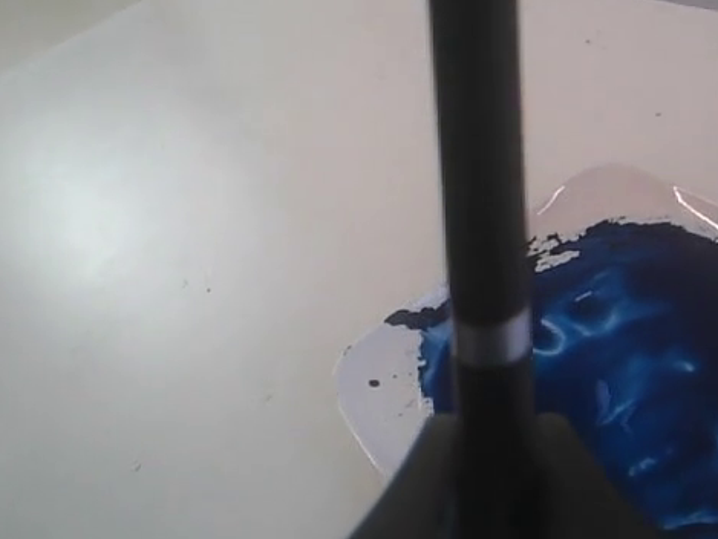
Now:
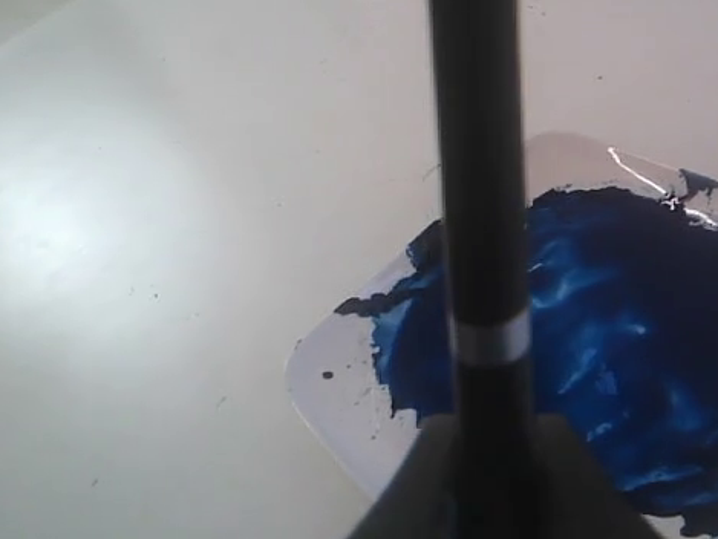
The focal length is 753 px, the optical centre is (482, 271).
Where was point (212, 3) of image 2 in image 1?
[279, 11]
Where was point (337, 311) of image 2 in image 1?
[387, 321]
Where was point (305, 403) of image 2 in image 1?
[349, 410]
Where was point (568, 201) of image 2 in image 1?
[621, 233]
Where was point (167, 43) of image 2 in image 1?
[233, 46]
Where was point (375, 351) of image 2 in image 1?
[422, 364]
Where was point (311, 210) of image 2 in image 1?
[365, 221]
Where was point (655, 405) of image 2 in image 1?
[700, 445]
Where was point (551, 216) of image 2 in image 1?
[603, 247]
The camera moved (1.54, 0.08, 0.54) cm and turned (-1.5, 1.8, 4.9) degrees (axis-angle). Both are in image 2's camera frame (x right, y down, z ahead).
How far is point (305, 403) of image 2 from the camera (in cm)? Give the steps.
Same point in image 1: (349, 410)
Lens distortion: small
Without the rotation = (349, 410) rotated by (1.5, -1.8, -4.9) degrees = (337, 402)
Parallax in x = 337 - 305 = 32 px
Pixels from centre = 337 - 482 = -145 px
Depth = (focal length × move right - pixels from centre × move ahead) / parallax = (753 × 1.54 - (-145) × 0.54) / 32 = (1159.62 - (-78.3)) / 32 = 1237.92 / 32 = 38.7 cm
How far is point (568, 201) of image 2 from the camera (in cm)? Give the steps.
Same point in image 1: (621, 233)
Lens distortion: small
Without the rotation = (621, 233) rotated by (1.5, -1.8, -4.9) degrees = (592, 203)
Parallax in x = 592 - 568 = 24 px
Pixels from centre = 592 - 482 = 110 px
Depth = (focal length × move right - pixels from centre × move ahead) / parallax = (753 × 1.54 - 110 × 0.54) / 24 = (1159.62 - 59.4) / 24 = 1100.22 / 24 = 45.8 cm
